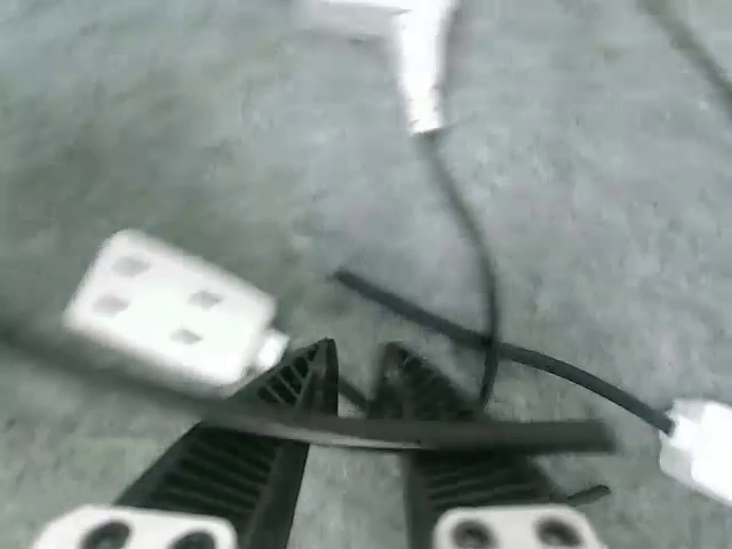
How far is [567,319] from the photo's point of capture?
0.191 meters

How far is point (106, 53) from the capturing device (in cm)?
17.0

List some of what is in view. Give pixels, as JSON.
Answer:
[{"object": "blurred black cable", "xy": [458, 432]}]

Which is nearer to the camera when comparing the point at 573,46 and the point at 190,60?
the point at 190,60

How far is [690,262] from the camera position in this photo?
8.21 inches

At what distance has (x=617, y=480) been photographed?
0.185m

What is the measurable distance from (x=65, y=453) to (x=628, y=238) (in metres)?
0.208

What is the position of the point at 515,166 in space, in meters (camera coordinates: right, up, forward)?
(0.053, 0.042, 0.198)

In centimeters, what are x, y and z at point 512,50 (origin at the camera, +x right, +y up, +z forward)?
(5.5, 9.1, 20.8)

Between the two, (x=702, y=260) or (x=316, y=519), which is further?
(x=702, y=260)

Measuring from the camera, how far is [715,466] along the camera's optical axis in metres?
0.173

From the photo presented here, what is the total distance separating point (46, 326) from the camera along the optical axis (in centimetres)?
15.3

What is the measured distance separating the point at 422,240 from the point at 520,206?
4.2cm

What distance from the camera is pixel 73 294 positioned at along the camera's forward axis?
0.513ft

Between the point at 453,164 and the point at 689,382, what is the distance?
0.123 metres

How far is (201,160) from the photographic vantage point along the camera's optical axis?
0.171 metres

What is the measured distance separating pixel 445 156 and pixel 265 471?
138 millimetres
